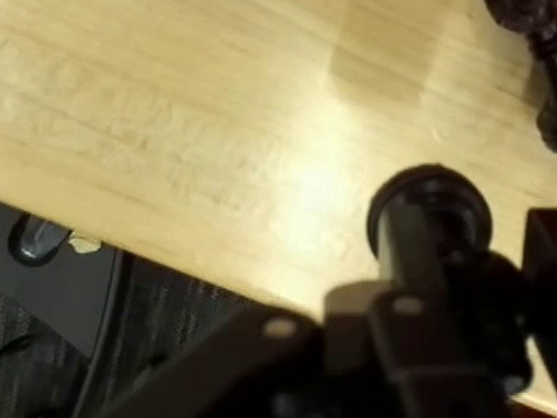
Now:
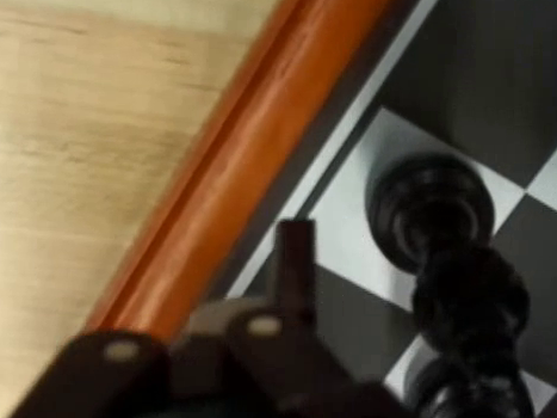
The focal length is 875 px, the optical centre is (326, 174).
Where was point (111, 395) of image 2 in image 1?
on the gripper
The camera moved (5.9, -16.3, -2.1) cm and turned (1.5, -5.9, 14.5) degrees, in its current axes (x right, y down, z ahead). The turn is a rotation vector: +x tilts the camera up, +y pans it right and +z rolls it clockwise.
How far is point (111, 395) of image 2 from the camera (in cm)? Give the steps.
Same point in image 1: it moves with the camera, so can't triangulate
Estimated depth ≈ 10.4 cm
